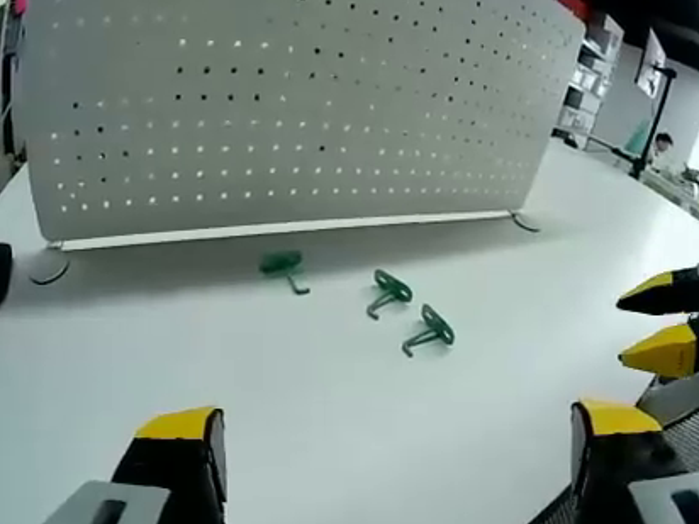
[INFO] camera-to-perforated mounting plate at pixel column 274, row 78 distance: 30.2 centimetres
[INFO] the point at column 613, row 329 camera range: 35.1 centimetres
[INFO] distance camera to the point at column 304, row 262: 37.0 centimetres
[INFO] depth order the point at column 567, row 119 vs the point at column 448, row 433 - farther: the point at column 567, row 119
[INFO] depth at the point at column 487, row 496: 18.7 centimetres
